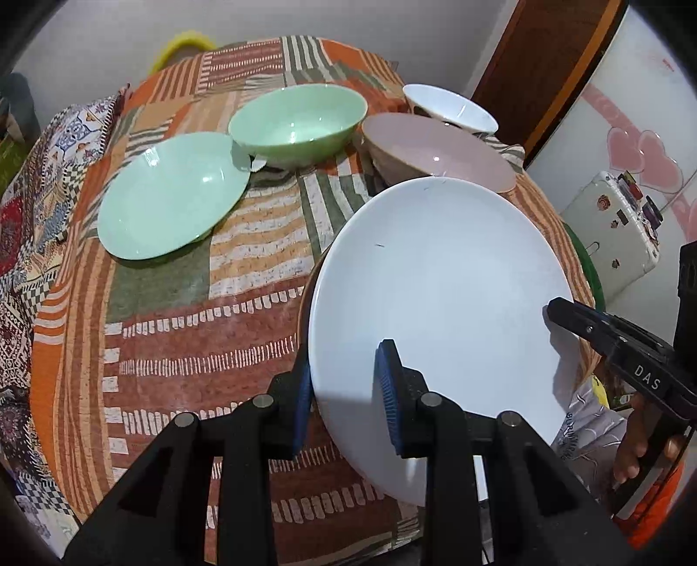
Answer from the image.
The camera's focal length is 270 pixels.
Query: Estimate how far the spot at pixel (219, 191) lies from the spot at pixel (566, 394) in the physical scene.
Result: The distance is about 13.5 in.
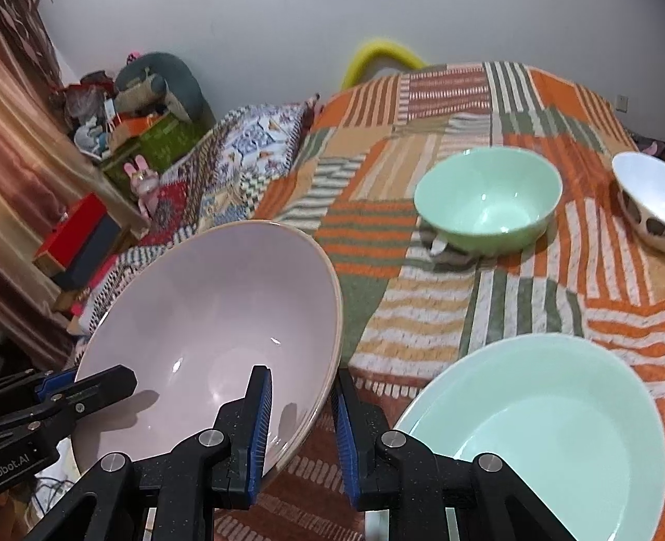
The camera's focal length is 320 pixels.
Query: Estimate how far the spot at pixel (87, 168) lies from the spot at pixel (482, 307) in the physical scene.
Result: The distance is about 70.2 in.
